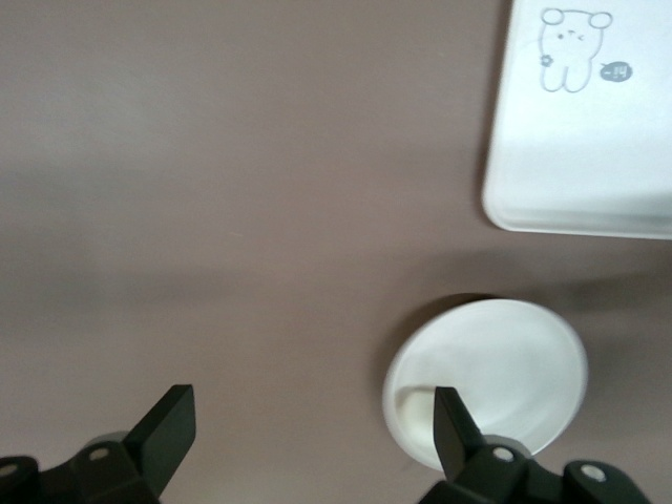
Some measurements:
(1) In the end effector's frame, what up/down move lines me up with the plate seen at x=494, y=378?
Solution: down 0.088 m
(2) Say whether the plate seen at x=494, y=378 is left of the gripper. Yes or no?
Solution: no
